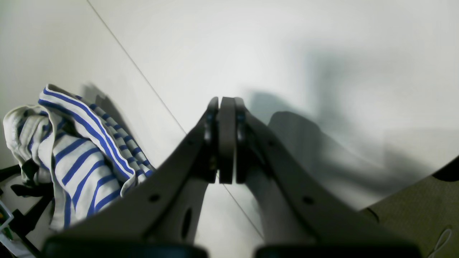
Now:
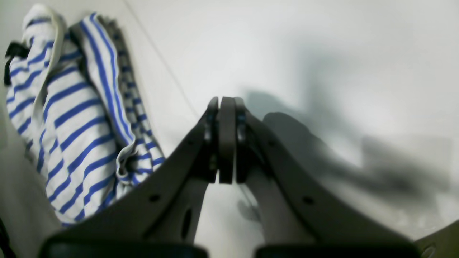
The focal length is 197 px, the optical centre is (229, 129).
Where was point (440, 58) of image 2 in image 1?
[362, 38]
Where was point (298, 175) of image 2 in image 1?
on the gripper
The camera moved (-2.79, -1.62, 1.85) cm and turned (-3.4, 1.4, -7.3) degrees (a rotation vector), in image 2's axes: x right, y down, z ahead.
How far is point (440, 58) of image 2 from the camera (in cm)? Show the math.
Same point in image 1: (362, 38)
Lens distortion: too large to triangulate
Estimated depth ~ 11.0 cm
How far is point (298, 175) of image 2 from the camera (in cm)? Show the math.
Same point in image 1: it moves with the camera, so can't triangulate
Estimated depth ~ 6.8 cm
